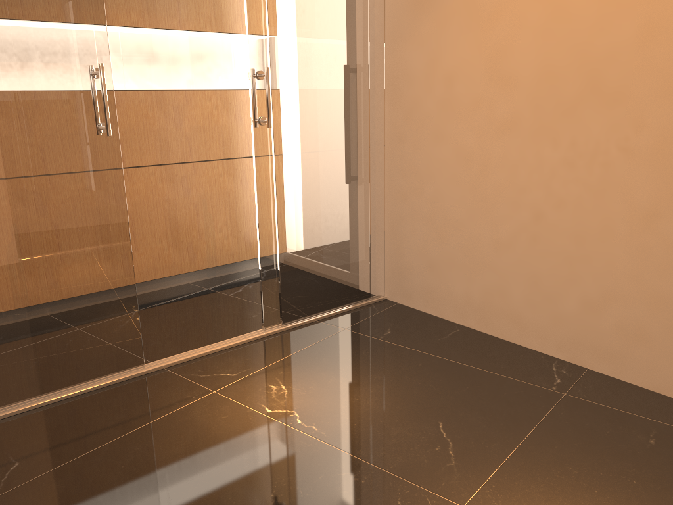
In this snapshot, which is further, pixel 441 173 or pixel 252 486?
pixel 441 173

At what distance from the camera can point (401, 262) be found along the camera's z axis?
154 inches

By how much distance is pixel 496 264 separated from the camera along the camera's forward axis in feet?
10.9

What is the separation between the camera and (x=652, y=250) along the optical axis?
8.64 ft

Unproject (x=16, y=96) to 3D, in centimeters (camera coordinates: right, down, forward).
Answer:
(-135, -66, 246)

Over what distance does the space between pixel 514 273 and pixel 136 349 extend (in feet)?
6.78

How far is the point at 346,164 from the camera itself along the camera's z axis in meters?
3.64

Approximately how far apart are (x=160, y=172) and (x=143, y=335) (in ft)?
4.13

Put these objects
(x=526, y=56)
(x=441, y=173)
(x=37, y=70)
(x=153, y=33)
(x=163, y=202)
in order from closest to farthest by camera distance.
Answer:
1. (x=37, y=70)
2. (x=526, y=56)
3. (x=441, y=173)
4. (x=153, y=33)
5. (x=163, y=202)

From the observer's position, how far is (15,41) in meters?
2.42

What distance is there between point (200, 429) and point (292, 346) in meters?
0.92

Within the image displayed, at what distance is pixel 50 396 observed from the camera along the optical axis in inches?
109

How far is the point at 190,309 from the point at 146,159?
3.61 feet

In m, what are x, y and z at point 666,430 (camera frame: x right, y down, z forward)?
(1.37, 0.74, 2.42)

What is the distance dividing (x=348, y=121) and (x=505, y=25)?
1.05m

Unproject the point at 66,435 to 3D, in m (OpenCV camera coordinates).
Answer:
(-1.14, 0.78, 2.47)

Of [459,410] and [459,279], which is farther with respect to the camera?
[459,279]

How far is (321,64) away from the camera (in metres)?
3.39

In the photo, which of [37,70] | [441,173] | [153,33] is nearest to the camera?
[37,70]

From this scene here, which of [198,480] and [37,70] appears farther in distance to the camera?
[37,70]

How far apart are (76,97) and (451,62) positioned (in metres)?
1.98

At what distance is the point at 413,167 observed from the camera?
12.1 ft

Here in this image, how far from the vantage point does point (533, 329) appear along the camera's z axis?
320cm
